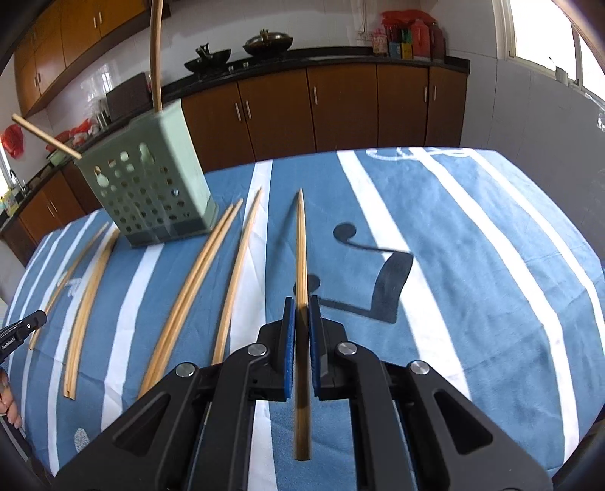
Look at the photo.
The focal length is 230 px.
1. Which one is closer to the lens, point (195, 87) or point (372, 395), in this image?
Point (372, 395).
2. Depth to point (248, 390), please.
Approximately 6.0 cm.
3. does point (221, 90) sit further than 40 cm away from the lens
Yes.
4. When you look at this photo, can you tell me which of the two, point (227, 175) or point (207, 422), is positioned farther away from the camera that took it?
Point (227, 175).
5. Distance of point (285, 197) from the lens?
Approximately 27.8 cm.
